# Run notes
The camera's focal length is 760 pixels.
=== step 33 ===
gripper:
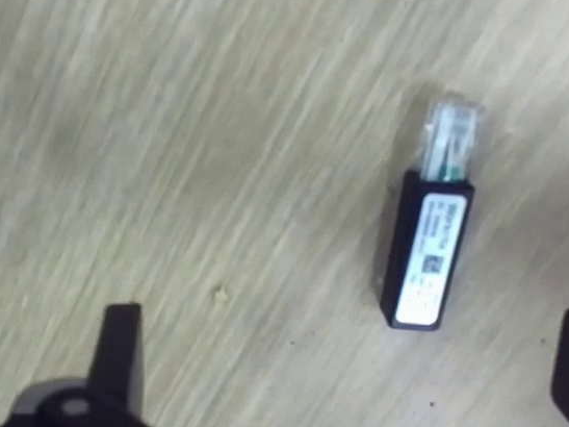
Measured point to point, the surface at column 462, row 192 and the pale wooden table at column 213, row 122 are 6.0 cm apart.
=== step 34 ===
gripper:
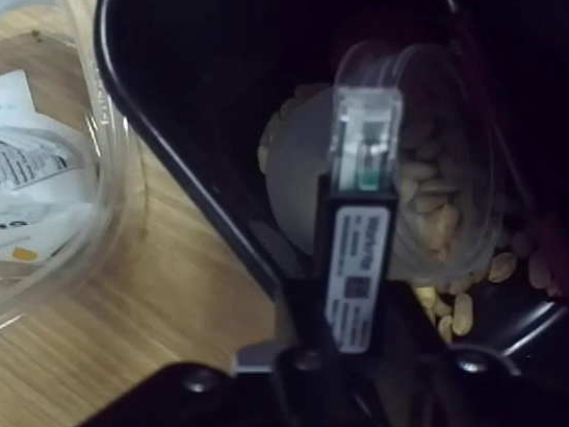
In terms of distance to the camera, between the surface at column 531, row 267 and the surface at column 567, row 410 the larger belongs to the surface at column 531, row 267.
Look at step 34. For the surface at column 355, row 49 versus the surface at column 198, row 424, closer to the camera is the surface at column 198, row 424.
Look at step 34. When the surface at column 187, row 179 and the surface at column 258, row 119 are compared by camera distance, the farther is the surface at column 258, row 119.
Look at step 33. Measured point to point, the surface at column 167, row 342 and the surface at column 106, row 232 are 3.4 cm apart.
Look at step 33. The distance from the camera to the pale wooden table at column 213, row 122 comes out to 18.0 cm.
